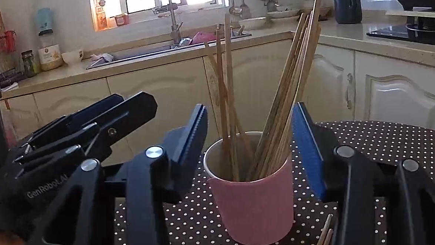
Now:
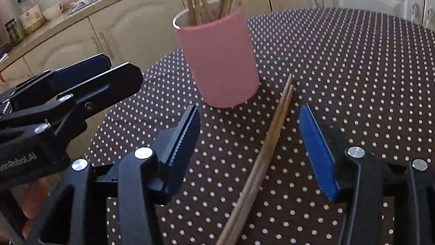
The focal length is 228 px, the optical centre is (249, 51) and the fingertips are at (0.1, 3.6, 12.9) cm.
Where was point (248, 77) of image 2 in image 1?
[282, 217]
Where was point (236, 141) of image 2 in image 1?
out of view
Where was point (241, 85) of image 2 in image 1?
[273, 226]
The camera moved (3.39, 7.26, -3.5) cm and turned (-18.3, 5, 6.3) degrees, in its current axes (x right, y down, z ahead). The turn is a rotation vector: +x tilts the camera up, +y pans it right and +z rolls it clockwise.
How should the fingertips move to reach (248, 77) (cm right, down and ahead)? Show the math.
Same point in image 1: (282, 217)
Lens distortion: too large to triangulate
Estimated depth ≈ 25.9 cm
Right of the camera = (x − centre x) × depth / focal length = (248 − 249) × 25.9 / 228 = -0.1 cm
Down from the camera = (y − centre y) × depth / focal length = (77 − 51) × 25.9 / 228 = 3.0 cm
Offset = (right, down, depth) − fingertips = (-0.1, 3.0, 25.9) − (0.1, 3.6, 12.9) = (-0.2, -0.6, 13.0) cm
Would closing now pinch that exact spot? no
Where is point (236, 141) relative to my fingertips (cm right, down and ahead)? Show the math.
Same point in image 1: out of view, so can't triangulate
Estimated depth ≈ 21.9 cm
Right of the camera ≈ -1.4 cm
Down from the camera ≈ 9.2 cm
Offset = (right, down, depth) − fingertips = (-1.4, 9.2, 21.9) − (0.1, 3.6, 12.9) = (-1.5, 5.6, 9.0) cm
Would closing now pinch that exact spot? no
